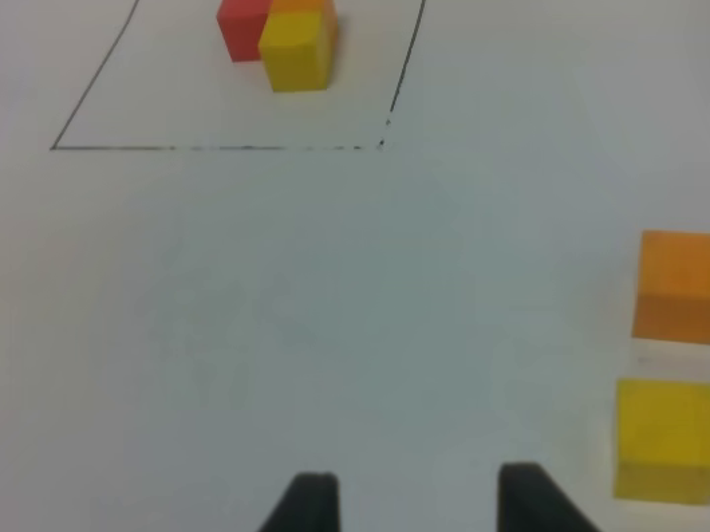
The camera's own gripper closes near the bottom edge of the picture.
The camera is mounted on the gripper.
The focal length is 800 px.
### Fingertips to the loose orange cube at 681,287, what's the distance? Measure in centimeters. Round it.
31

